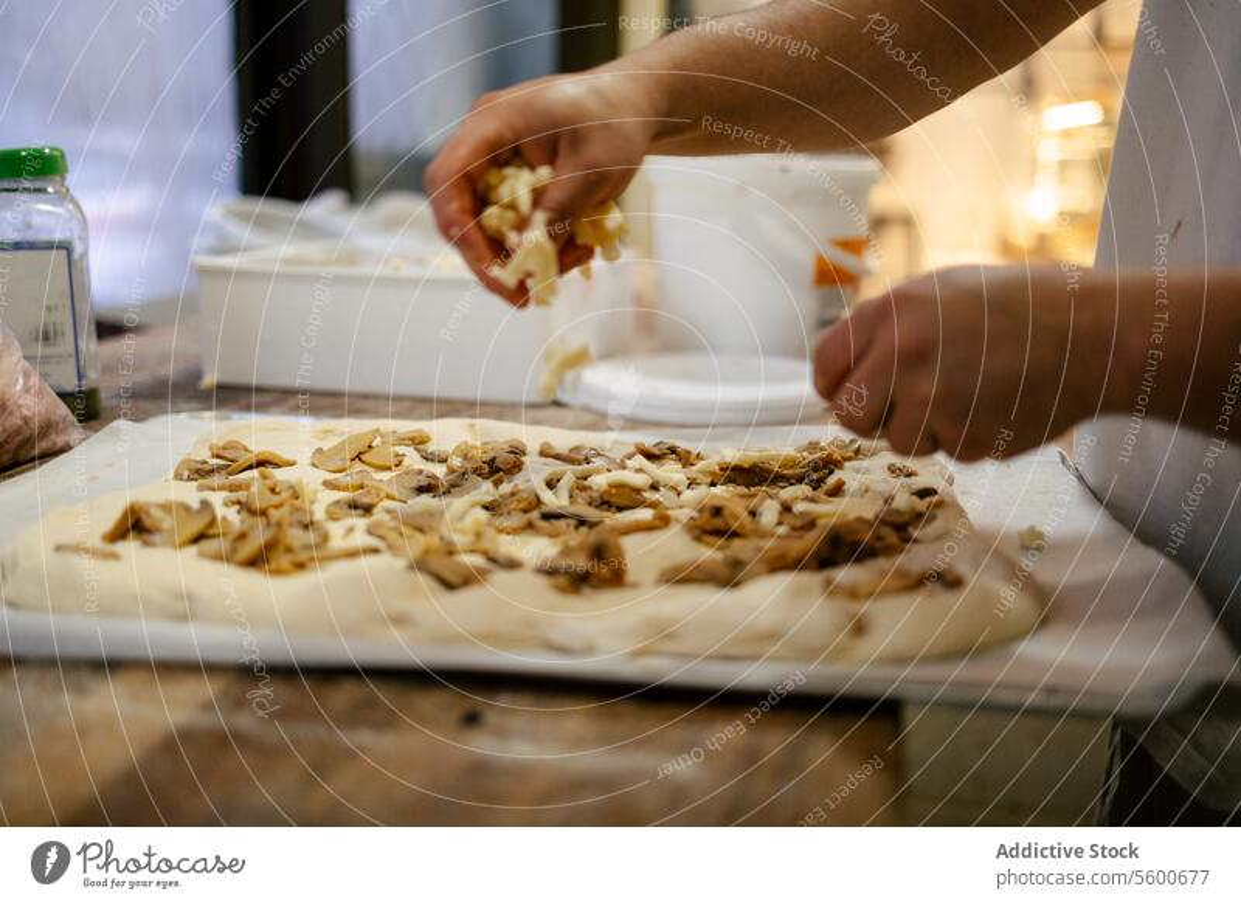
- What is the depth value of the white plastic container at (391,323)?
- 137.3 centimetres from the camera.
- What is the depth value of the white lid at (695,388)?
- 136.0 centimetres from the camera.
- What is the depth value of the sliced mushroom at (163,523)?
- 96.3 centimetres from the camera.
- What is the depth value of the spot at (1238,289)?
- 90.1 centimetres from the camera.
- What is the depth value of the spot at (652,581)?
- 93.0 centimetres from the camera.
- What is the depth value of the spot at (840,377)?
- 92.5 centimetres from the camera.
